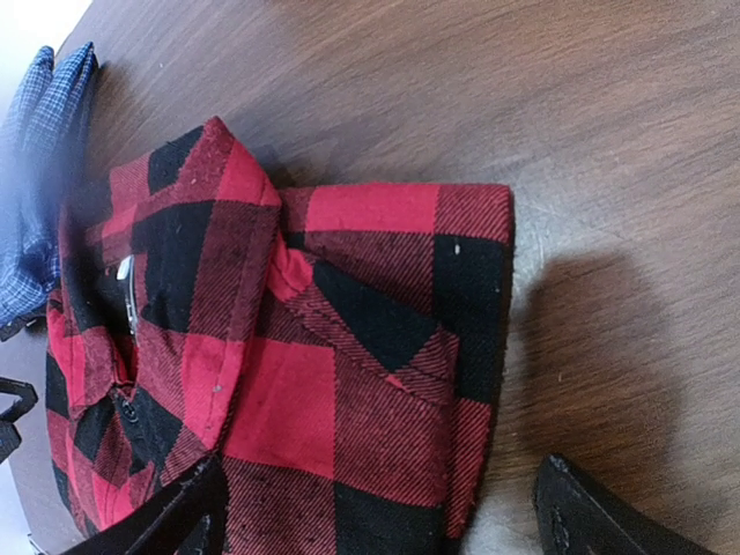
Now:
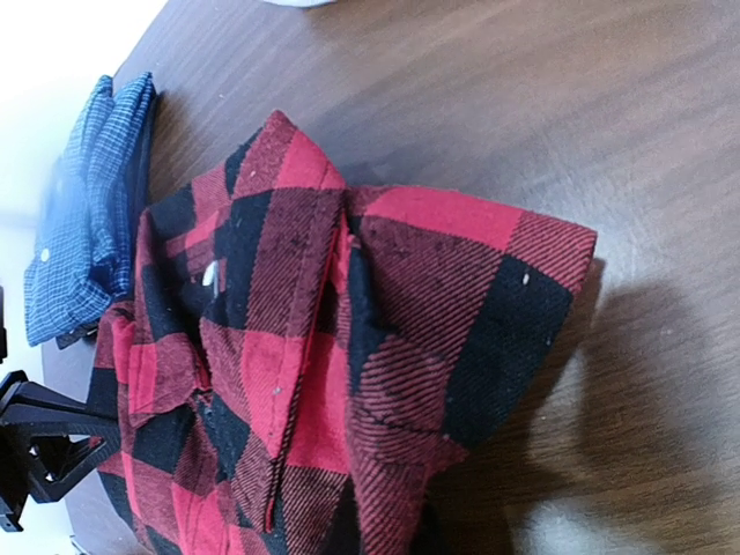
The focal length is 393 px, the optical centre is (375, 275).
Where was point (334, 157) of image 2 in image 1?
[276, 131]
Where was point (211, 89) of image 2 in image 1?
[151, 58]
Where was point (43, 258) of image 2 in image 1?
out of view
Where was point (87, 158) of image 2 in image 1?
[21, 136]
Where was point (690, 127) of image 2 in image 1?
[690, 111]
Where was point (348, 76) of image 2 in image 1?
[296, 40]
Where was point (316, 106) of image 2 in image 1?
[259, 74]
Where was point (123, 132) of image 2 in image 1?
[59, 107]
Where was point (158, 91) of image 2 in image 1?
[101, 63]
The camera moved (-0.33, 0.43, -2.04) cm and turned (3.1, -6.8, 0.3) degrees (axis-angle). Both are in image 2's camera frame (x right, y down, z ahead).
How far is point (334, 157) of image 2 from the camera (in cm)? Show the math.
Same point in image 1: (276, 131)
Lens distortion: too large to triangulate
Estimated depth: about 16.9 cm
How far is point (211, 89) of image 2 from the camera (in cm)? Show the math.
Same point in image 1: (151, 58)
Lens distortion: too large to triangulate
Estimated depth: about 24.6 cm
